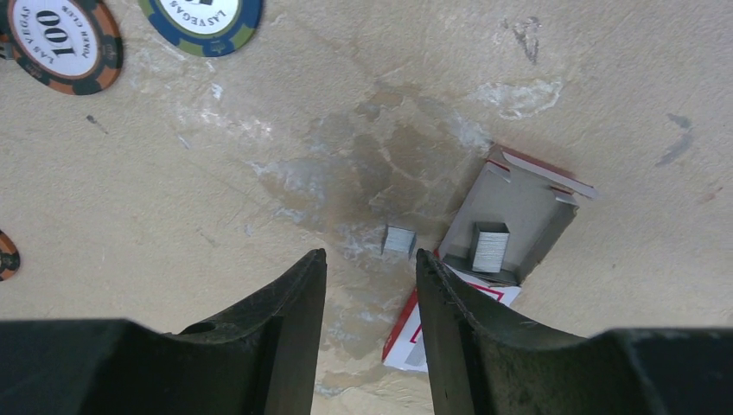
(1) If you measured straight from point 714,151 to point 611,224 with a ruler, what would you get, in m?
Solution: 0.043
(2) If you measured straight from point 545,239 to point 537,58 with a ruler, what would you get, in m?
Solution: 0.073
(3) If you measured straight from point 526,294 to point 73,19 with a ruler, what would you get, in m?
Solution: 0.206
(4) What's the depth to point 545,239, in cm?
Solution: 15.7
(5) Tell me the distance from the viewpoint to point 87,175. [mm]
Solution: 152
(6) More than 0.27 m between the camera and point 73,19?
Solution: No.
